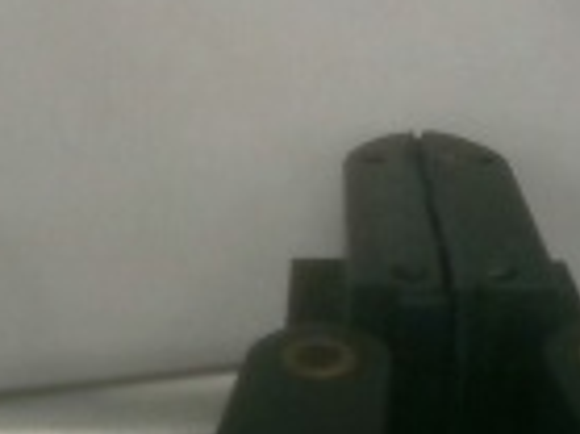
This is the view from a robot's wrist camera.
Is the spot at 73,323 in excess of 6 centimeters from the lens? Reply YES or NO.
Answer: YES
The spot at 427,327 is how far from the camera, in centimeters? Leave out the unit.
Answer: 7.5
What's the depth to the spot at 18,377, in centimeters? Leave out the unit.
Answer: 11.6
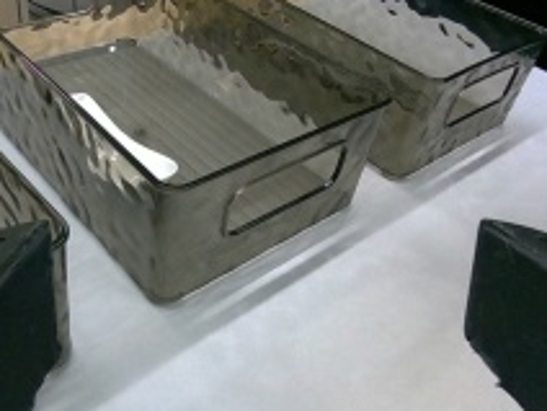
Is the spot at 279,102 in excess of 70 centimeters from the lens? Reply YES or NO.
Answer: NO
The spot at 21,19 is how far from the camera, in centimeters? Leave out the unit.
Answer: 39.9
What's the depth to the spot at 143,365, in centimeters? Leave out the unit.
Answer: 24.6
